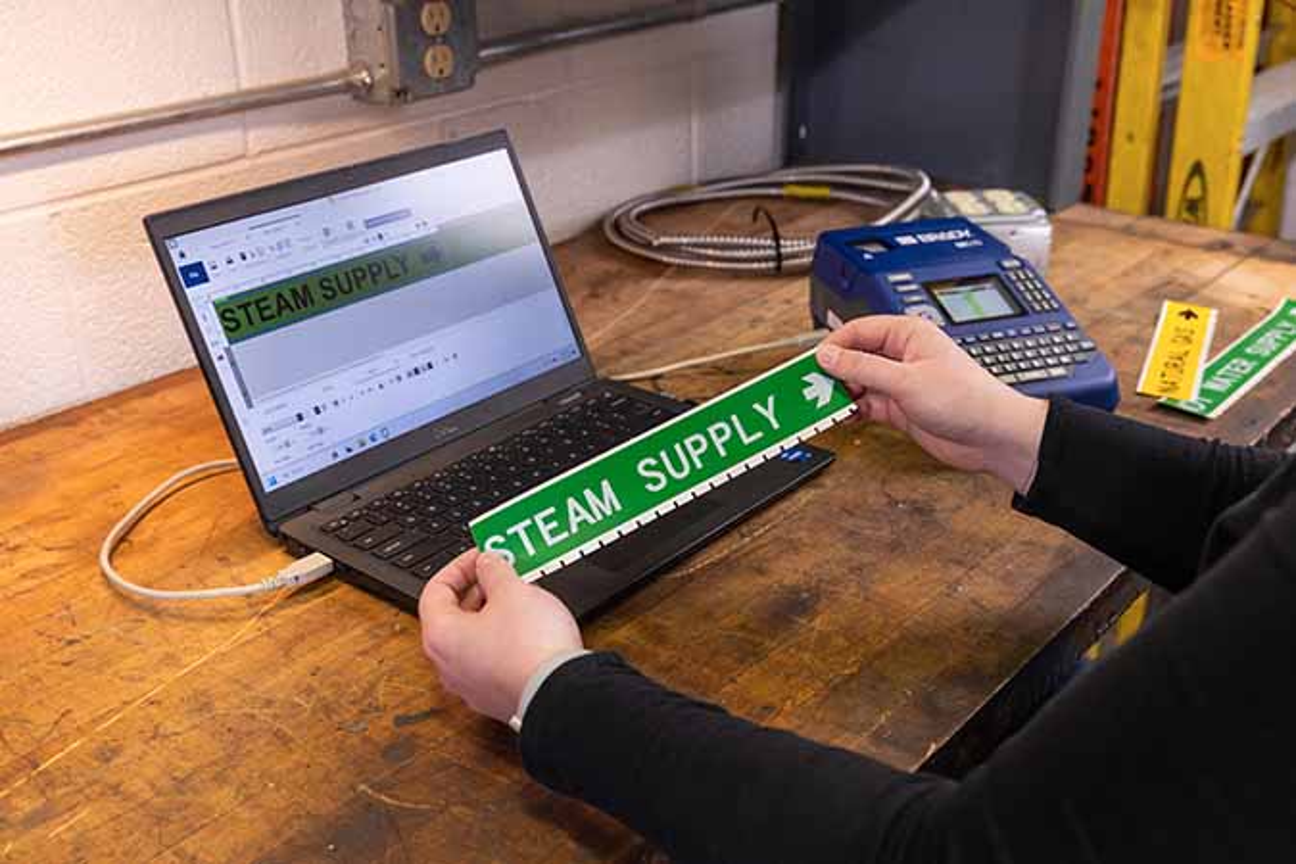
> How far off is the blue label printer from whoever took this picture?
1.65 metres
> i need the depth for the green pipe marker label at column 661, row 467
1.35 metres
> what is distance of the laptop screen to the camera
1.48 metres
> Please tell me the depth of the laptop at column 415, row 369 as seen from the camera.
1.51 metres
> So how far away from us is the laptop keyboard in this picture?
1.46 metres
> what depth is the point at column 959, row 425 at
1.41 metres
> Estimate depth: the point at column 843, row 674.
1.29 metres
